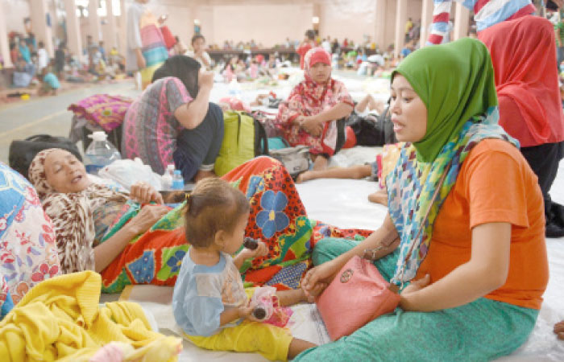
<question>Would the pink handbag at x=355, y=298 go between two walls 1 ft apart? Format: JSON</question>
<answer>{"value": true}</answer>
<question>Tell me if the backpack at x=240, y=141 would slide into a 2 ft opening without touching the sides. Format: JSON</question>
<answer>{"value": true}</answer>
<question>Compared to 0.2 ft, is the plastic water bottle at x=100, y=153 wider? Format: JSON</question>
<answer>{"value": true}</answer>
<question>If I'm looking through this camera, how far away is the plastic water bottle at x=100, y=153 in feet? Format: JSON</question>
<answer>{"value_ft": 10}</answer>
